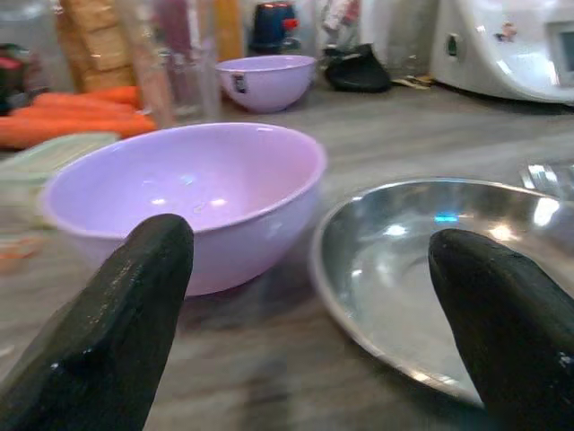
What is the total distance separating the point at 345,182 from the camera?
30.7 centimetres

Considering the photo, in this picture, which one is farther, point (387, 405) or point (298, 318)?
point (298, 318)

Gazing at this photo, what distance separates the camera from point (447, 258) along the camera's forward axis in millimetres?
93

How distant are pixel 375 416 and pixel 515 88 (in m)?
0.43

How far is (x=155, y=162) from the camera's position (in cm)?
23.6

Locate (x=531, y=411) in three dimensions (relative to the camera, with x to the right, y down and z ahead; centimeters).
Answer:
(4.2, 3.4, 6.4)

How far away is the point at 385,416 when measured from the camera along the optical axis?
13.3cm

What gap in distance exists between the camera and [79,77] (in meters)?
0.55

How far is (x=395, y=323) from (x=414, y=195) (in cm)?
8.6

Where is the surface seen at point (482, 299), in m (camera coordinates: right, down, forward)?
(0.041, 0.018, 0.076)

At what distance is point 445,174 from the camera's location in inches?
12.06

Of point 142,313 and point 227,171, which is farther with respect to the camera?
point 227,171

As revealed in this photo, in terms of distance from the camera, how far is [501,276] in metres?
0.07

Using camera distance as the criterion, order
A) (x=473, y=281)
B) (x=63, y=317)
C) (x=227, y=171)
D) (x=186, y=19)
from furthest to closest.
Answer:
(x=186, y=19)
(x=227, y=171)
(x=473, y=281)
(x=63, y=317)

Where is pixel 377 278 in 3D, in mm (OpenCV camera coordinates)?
(44, 32, 185)

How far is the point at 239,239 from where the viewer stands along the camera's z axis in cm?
14.4

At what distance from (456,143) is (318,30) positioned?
0.36m

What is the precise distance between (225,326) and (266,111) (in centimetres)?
38.6

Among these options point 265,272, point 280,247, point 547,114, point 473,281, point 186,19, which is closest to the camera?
point 473,281

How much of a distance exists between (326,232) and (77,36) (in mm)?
532

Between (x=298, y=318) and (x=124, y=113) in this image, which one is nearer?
(x=298, y=318)

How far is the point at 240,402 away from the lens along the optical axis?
142 mm

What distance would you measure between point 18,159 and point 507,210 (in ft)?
1.09
